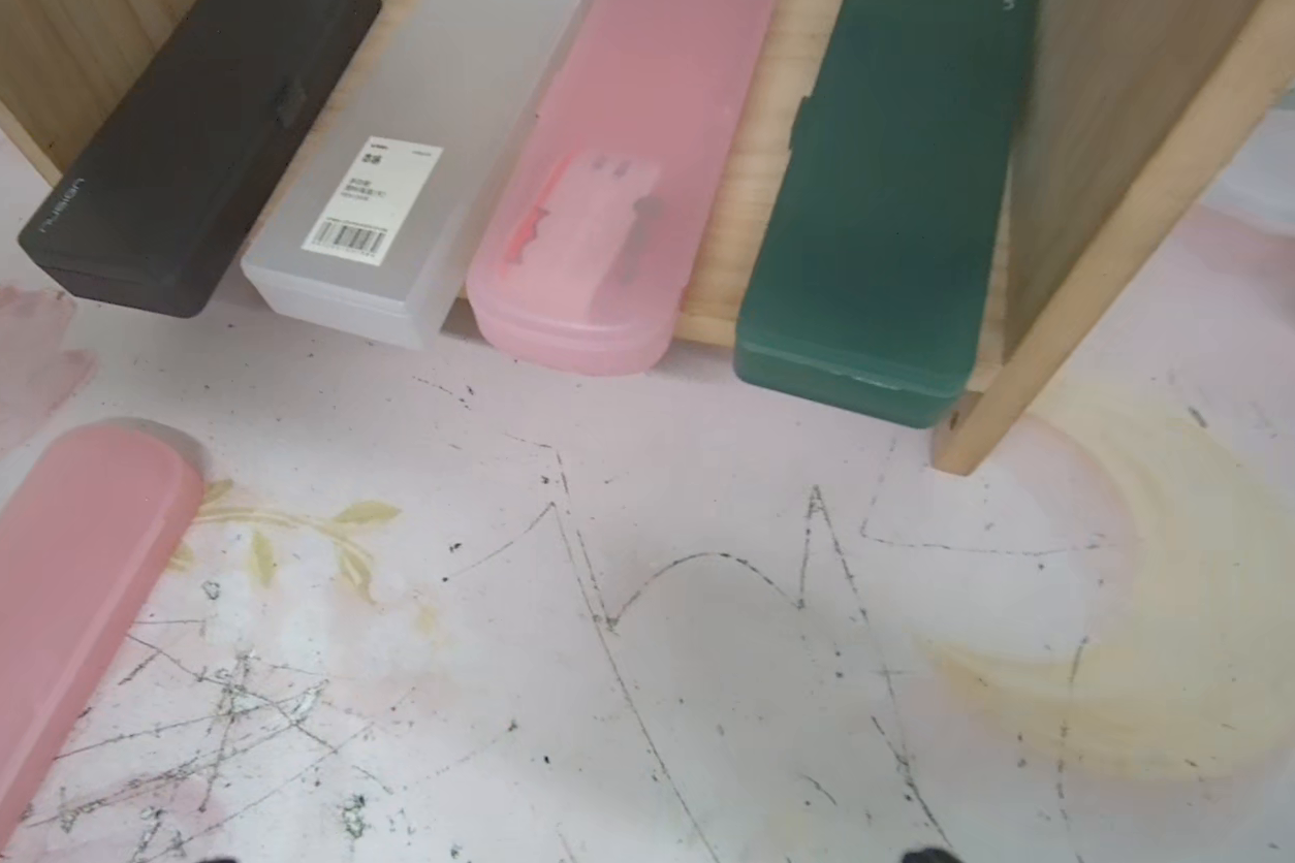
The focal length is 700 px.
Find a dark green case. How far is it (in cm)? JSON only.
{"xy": [863, 305], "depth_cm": 21.1}
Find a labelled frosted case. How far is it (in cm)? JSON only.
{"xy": [354, 261], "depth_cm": 24.0}
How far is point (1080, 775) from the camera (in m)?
0.231
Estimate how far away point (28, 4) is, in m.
0.269
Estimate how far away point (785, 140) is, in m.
0.279
